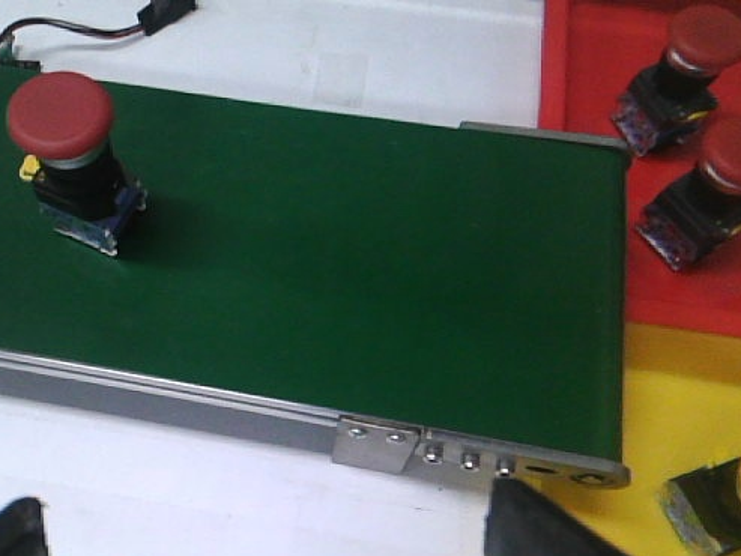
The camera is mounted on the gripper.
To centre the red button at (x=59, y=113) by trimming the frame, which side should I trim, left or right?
right
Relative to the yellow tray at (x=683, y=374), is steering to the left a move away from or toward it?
away from
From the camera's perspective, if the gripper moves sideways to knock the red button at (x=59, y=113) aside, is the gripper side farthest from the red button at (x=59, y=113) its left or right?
right
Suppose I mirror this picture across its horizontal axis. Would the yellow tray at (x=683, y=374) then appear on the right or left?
right
